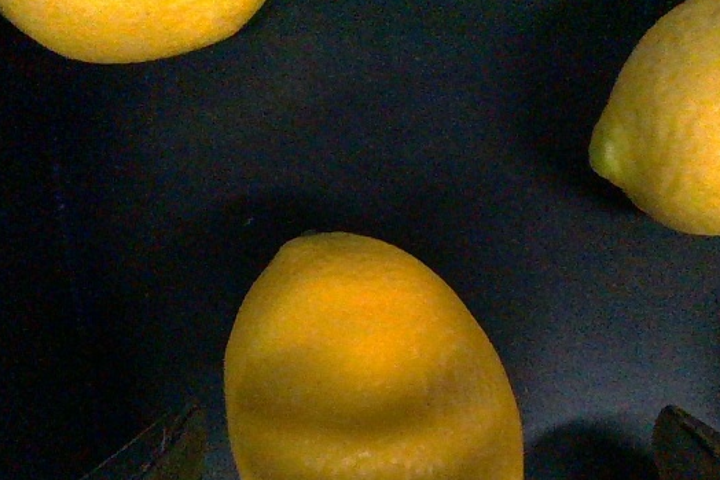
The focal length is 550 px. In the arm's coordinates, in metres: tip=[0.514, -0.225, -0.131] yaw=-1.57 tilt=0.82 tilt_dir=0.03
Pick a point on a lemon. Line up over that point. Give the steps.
Lemon: pixel (371, 418)
Where the gripper would land: (426, 422)
Gap right in the image ≈ -0.010 m
Gap up in the image ≈ 0.001 m
Image right, in the arm's axes = (cos(yaw), sin(yaw)) = (cos(-1.57), sin(-1.57)) = (0.001, -1.000)
Image up, in the arm's axes = (-sin(yaw), cos(yaw)) = (1.000, 0.001)
Move = gap right × image right + gap up × image up = -0.010 × (0.001, -1.000) + 0.001 × (1.000, 0.001) = (0.001, 0.010) m
Target = tip + move = (0.514, -0.225) + (0.001, 0.010) = (0.515, -0.215) m
Distance to move = √(0.001² + 0.010²) = 0.010 m
Lined up before moving (within 0.02 m)? 0.010 < 0.02, so yes
